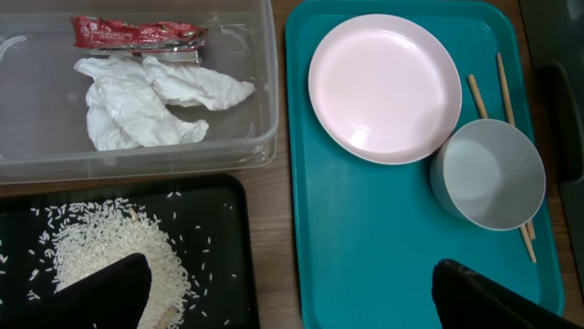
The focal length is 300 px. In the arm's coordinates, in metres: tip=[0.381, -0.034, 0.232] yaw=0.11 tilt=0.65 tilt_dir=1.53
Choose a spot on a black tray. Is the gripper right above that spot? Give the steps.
Black tray: pixel (210, 206)
Going straight down, the gripper lands at: (267, 234)
Error right in the image ≈ -0.062 m
Error up in the image ≈ 0.031 m
Image right, in the arm's axes = (cos(yaw), sin(yaw)) = (cos(0.11), sin(0.11)) = (0.994, 0.110)
Image up, in the arm's axes = (-sin(yaw), cos(yaw)) = (-0.110, 0.994)
Move = error right * image right + error up * image up = -0.062 * (0.994, 0.110) + 0.031 * (-0.110, 0.994) = (-0.065, 0.024) m
New position = tip + move = (0.381, -0.034) + (-0.065, 0.024) = (0.316, -0.010) m
Distance to move = sqrt((-0.065)^2 + 0.024^2) = 0.069 m
Lined up (within 0.02 m)? 0.069 >= 0.02, so no
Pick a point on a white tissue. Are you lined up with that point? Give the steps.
White tissue: pixel (187, 85)
Going straight down, the gripper lands at: (267, 234)
Error right in the image ≈ -0.084 m
Error up in the image ≈ 0.148 m
Image right, in the arm's axes = (cos(yaw), sin(yaw)) = (cos(0.11), sin(0.11)) = (0.994, 0.110)
Image up, in the arm's axes = (-sin(yaw), cos(yaw)) = (-0.110, 0.994)
Move = error right * image right + error up * image up = -0.084 * (0.994, 0.110) + 0.148 * (-0.110, 0.994) = (-0.100, 0.138) m
New position = tip + move = (0.381, -0.034) + (-0.100, 0.138) = (0.281, 0.104) m
Distance to move = sqrt((-0.100)^2 + 0.138^2) = 0.170 m
Lined up (within 0.02 m)? 0.170 >= 0.02, so no
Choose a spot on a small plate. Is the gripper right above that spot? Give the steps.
Small plate: pixel (386, 91)
Going straight down, the gripper lands at: (267, 234)
Error right in the image ≈ 0.143 m
Error up in the image ≈ 0.173 m
Image right, in the arm's axes = (cos(yaw), sin(yaw)) = (cos(0.11), sin(0.11)) = (0.994, 0.110)
Image up, in the arm's axes = (-sin(yaw), cos(yaw)) = (-0.110, 0.994)
Move = error right * image right + error up * image up = 0.143 * (0.994, 0.110) + 0.173 * (-0.110, 0.994) = (0.123, 0.188) m
New position = tip + move = (0.381, -0.034) + (0.123, 0.188) = (0.504, 0.154) m
Distance to move = sqrt(0.123^2 + 0.188^2) = 0.225 m
Lined up (within 0.02 m)? 0.225 >= 0.02, so no
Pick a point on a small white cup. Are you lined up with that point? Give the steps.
Small white cup: pixel (487, 174)
Going straight down, the gripper lands at: (267, 234)
Error right in the image ≈ 0.268 m
Error up in the image ≈ 0.074 m
Image right, in the arm's axes = (cos(yaw), sin(yaw)) = (cos(0.11), sin(0.11)) = (0.994, 0.110)
Image up, in the arm's axes = (-sin(yaw), cos(yaw)) = (-0.110, 0.994)
Move = error right * image right + error up * image up = 0.268 * (0.994, 0.110) + 0.074 * (-0.110, 0.994) = (0.258, 0.103) m
New position = tip + move = (0.381, -0.034) + (0.258, 0.103) = (0.639, 0.069) m
Distance to move = sqrt(0.258^2 + 0.103^2) = 0.278 m
Lined up (within 0.02 m)? 0.278 >= 0.02, so no
